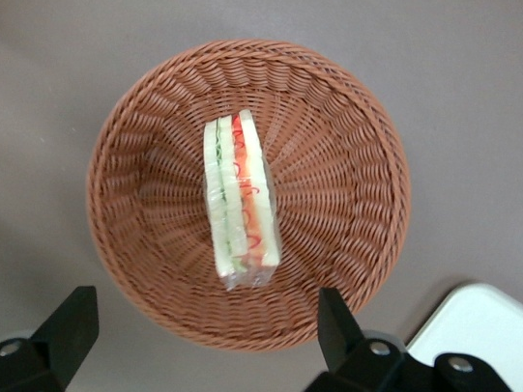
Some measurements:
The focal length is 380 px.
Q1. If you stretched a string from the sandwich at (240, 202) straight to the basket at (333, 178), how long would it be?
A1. 12.3 cm

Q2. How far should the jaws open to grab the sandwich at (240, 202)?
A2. 5.3 cm

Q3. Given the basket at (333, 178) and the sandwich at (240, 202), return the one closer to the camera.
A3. the sandwich

